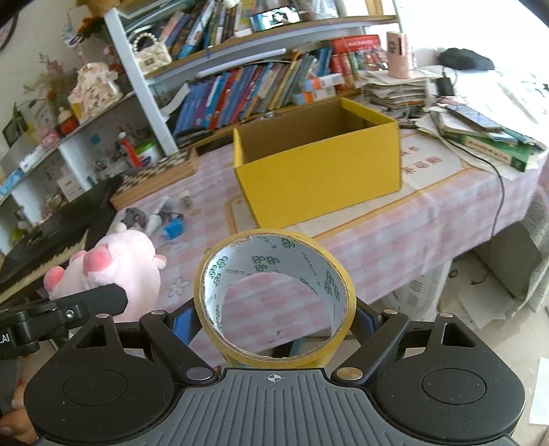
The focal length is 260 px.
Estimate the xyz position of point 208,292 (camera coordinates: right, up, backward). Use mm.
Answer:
(-32, -27, -119)

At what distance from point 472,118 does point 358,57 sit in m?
0.541

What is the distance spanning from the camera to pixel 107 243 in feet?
0.477

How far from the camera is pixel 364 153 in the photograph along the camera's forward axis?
32.1 centimetres

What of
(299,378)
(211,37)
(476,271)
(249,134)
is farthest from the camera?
(476,271)

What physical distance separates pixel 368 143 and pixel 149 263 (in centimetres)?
29.7

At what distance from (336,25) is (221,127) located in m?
0.567

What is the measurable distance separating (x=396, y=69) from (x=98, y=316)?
899 millimetres

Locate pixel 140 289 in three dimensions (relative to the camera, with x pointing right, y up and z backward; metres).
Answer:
(-0.085, -0.033, -0.142)

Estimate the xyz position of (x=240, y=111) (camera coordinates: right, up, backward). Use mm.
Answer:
(-121, 431, -799)

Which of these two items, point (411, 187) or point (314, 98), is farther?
point (314, 98)

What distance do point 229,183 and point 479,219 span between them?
52.8 cm

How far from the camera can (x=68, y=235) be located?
0.631 meters

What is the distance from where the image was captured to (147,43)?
0.544m

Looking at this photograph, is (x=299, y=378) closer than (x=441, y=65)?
Yes

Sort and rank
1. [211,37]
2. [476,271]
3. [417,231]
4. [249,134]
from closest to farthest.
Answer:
1. [417,231]
2. [249,134]
3. [211,37]
4. [476,271]

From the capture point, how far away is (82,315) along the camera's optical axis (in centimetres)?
9.9

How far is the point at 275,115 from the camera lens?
70.5cm

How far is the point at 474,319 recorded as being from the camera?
2.511 feet

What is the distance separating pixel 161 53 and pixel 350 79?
64.7 centimetres

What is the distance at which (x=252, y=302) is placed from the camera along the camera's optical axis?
35.3 centimetres

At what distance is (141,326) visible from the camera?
0.079 meters
